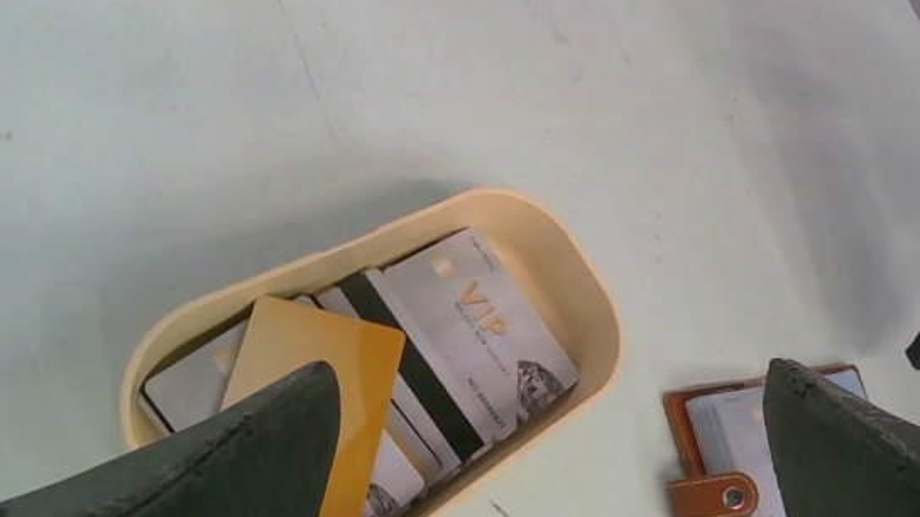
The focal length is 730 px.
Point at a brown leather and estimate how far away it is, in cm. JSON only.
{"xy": [711, 500], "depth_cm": 33.2}
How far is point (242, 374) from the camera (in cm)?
24.8
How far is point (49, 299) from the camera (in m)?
0.248
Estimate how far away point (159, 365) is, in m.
0.244
